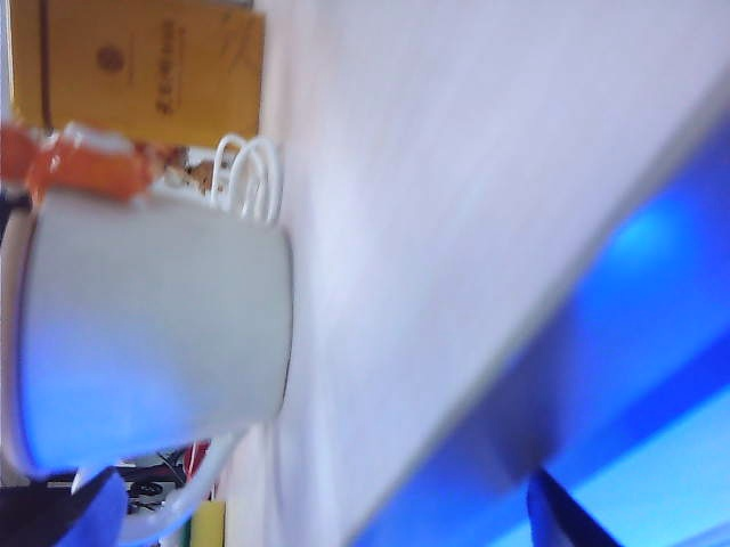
[request] How far does the spot at pixel <326, 329> lie from the point of view of this shot? Round it.
[reply] 13 cm
[request] If I'm looking through this camera, how far away is the spot at pixel <240, 506>? Round it.
[reply] 30 cm
[request] How far is the spot at pixel <534, 136> from me, looking through this camera? Round it.
[reply] 5 cm
[request] Which of these is closer to the viewer: the spot at pixel <61, 307> or the spot at pixel <211, 55>?
[reply] The spot at pixel <61, 307>
[request] does the spot at pixel <31, 285> sit further than 6.9 cm away from the lens
[reply] Yes
[request] From where this photo was taken, how far away is the spot at pixel <533, 284>? Round it.
[reply] 5 cm
